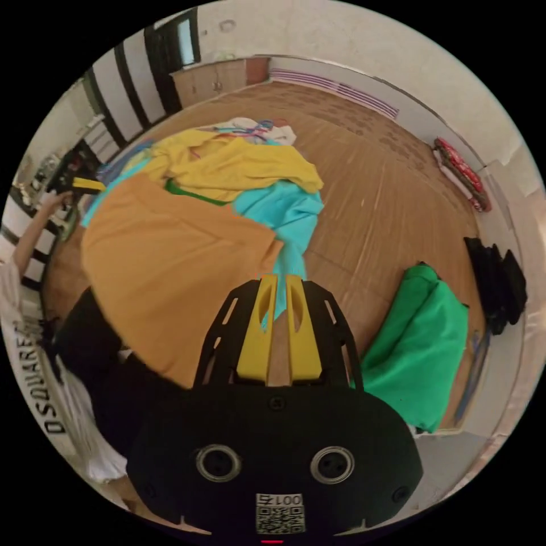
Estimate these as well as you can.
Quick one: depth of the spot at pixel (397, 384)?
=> 0.193 metres.
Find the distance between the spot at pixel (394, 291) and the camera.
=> 0.319 metres.
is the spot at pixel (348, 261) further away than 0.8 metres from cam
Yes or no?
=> No.
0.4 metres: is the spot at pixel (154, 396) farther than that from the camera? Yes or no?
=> No.
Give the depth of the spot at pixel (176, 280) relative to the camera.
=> 0.226 metres.
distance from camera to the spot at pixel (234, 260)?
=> 0.244 metres.
